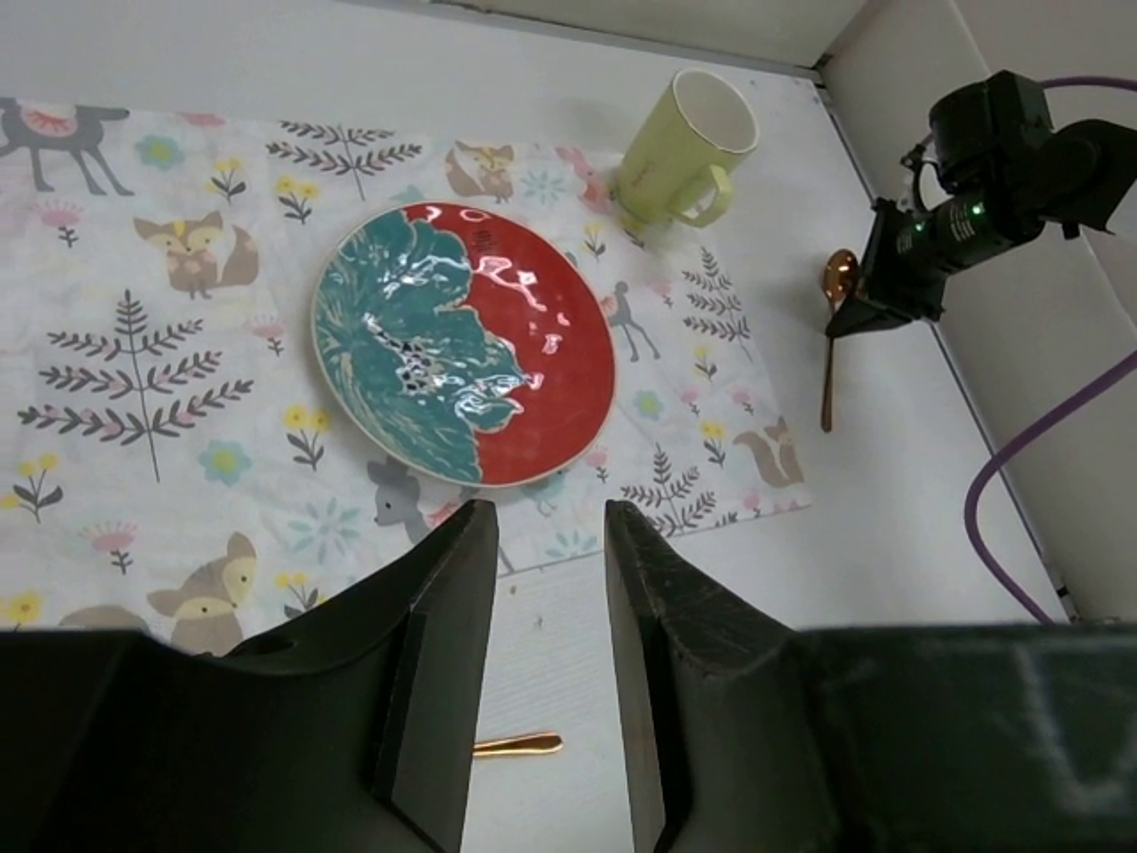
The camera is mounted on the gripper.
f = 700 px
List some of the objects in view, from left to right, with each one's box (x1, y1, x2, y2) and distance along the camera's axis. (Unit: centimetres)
1. animal print placemat: [0, 100, 808, 654]; 38.2 cm
2. red and teal plate: [313, 203, 615, 487]; 48.3 cm
3. light green mug: [616, 69, 759, 227]; 54.6 cm

